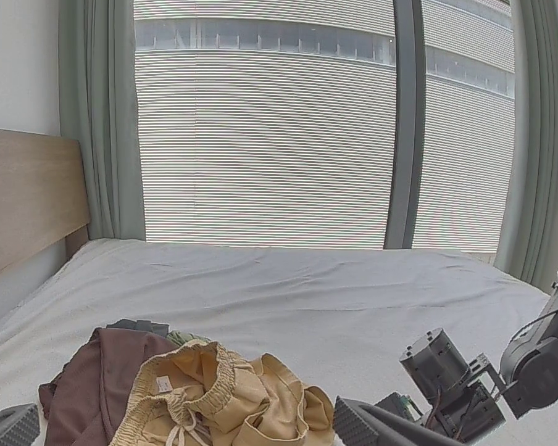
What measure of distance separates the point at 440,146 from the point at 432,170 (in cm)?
13.8

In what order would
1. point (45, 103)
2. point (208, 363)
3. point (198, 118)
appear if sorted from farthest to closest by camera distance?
point (198, 118)
point (45, 103)
point (208, 363)

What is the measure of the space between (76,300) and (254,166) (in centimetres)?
106.6

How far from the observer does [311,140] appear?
1632 mm

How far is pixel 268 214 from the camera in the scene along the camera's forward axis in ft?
5.357

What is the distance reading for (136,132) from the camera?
1.289 meters

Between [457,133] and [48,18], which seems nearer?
[48,18]

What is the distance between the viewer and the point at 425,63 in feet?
5.214

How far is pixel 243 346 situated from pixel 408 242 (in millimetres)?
1332

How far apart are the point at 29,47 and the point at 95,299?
0.952m

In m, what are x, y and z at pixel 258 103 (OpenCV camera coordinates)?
(-0.081, -0.580, 1.528)

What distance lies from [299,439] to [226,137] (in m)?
1.378

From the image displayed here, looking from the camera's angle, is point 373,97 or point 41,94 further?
point 373,97

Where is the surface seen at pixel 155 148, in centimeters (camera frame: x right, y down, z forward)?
(-56.6, -36.6, 142.4)

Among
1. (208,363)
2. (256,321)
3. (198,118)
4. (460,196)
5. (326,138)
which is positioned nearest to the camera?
(208,363)

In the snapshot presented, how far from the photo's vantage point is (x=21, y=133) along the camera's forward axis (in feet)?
2.447

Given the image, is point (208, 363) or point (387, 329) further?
point (387, 329)

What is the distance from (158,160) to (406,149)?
126.7 cm

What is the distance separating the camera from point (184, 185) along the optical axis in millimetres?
1490

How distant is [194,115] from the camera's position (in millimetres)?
1454

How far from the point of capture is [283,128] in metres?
1.583

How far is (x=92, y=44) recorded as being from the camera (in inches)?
43.95

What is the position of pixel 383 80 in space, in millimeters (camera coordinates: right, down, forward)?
(584, -750, 1687)
